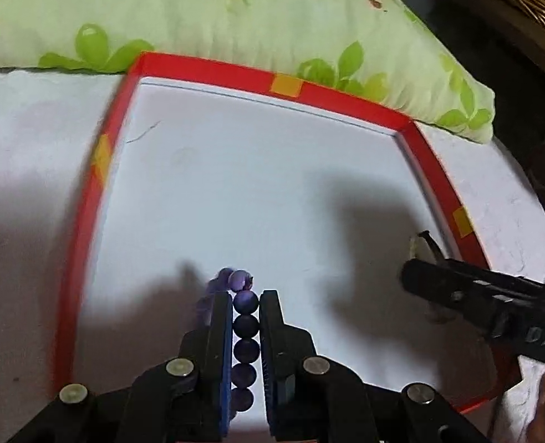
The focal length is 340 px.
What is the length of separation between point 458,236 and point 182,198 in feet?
0.720

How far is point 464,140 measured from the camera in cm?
44.9

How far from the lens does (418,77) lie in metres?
0.346

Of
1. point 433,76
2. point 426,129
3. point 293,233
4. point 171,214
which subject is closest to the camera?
point 171,214

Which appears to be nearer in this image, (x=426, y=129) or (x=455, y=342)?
(x=455, y=342)

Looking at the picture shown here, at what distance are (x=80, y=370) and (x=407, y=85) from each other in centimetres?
39.6

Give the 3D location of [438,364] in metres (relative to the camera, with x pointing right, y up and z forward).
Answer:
(0.108, -0.091, 0.185)

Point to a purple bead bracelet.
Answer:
(245, 326)

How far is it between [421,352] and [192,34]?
29.1 centimetres

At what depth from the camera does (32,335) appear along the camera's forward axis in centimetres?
12.0

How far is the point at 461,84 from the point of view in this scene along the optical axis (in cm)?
37.8

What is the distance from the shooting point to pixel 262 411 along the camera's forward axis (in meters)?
0.137

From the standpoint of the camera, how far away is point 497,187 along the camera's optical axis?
1.317ft

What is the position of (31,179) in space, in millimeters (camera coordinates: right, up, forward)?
(-143, 25, 165)

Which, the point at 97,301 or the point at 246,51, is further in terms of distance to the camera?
the point at 246,51

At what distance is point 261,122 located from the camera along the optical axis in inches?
10.21

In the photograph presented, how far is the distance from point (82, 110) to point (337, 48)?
9.31 inches

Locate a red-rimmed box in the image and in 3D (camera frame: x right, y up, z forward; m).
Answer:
(285,84), at (0.013, 0.118, 0.277)

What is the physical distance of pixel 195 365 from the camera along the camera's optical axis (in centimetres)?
7.5
